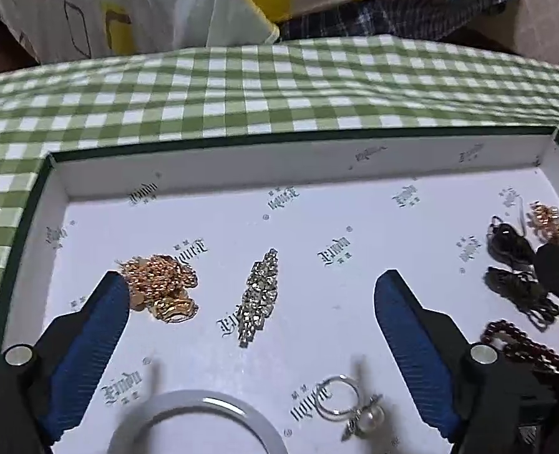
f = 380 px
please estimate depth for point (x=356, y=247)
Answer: 191 millimeters
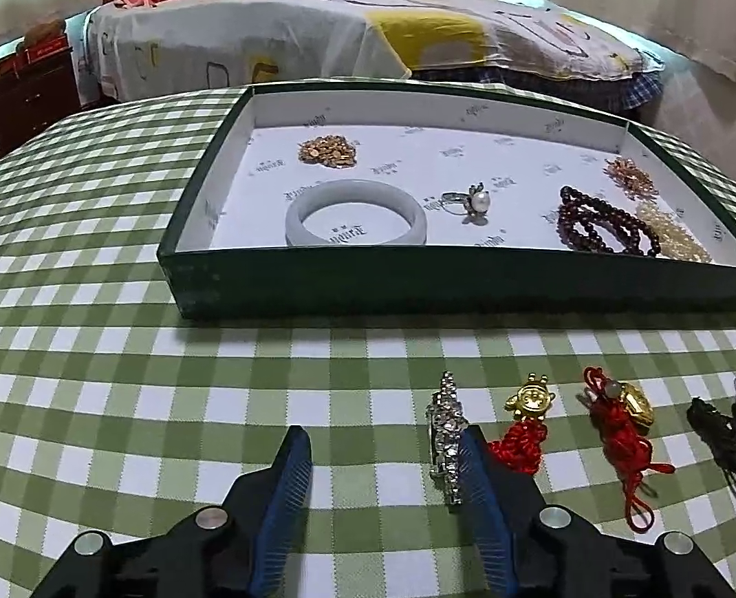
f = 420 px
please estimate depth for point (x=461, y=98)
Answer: 300 millimeters
